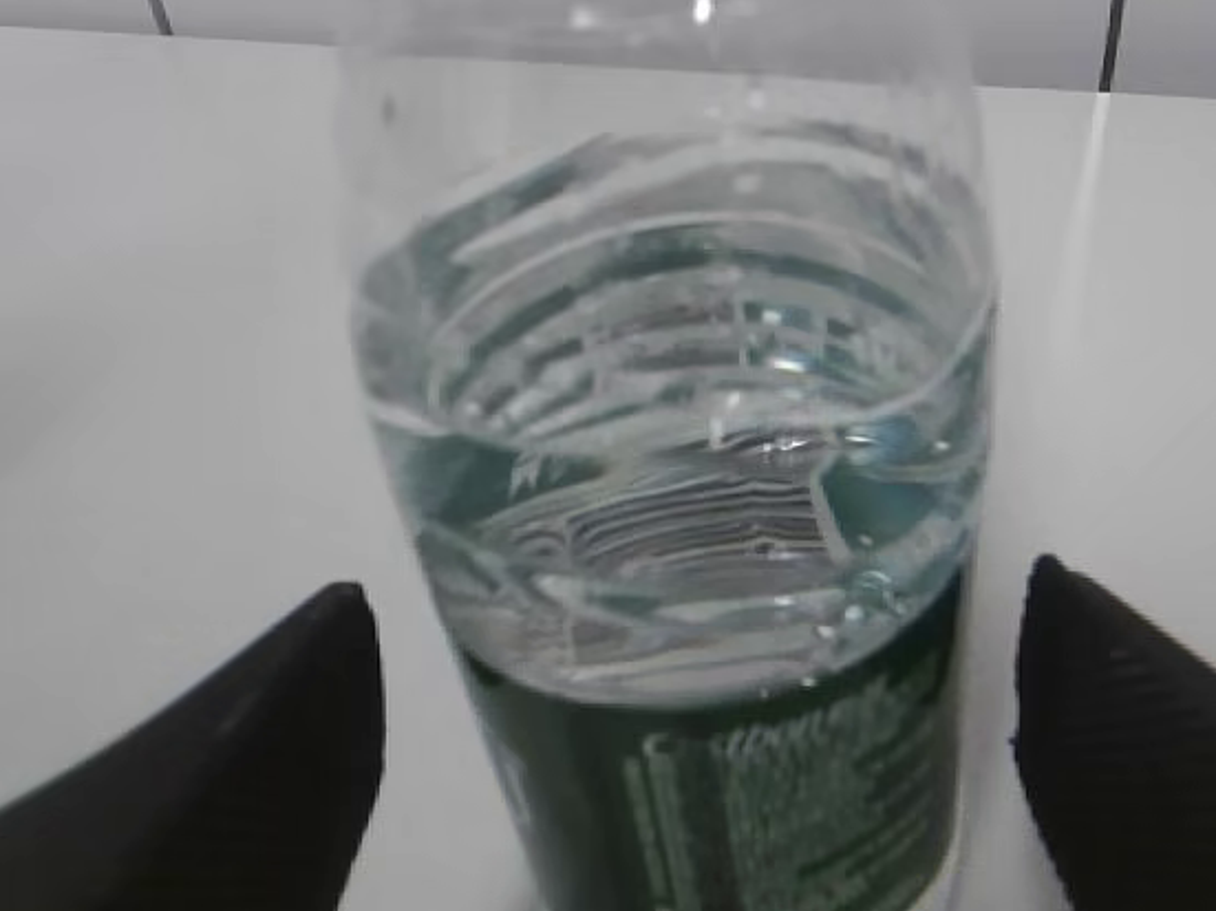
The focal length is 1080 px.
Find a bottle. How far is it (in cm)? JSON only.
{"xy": [583, 256], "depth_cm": 30.3}
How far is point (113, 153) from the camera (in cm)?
39.4
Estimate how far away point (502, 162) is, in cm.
35.7
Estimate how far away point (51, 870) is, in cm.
6.8
